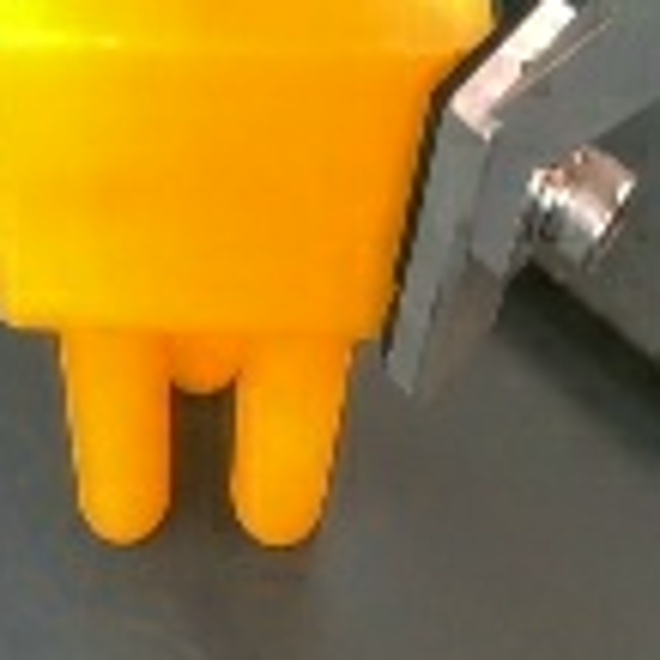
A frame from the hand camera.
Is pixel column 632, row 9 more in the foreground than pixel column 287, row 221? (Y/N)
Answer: Y
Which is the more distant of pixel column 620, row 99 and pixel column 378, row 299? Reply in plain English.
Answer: It's pixel column 378, row 299.
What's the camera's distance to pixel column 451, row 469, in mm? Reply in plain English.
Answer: 205 millimetres, roughly.
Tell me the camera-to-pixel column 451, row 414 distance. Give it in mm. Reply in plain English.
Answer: Pixel column 451, row 414 sits about 211 millimetres away.
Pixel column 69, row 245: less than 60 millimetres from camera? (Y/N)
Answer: N
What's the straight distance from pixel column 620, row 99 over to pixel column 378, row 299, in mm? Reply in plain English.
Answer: Roughly 41 millimetres in a straight line.
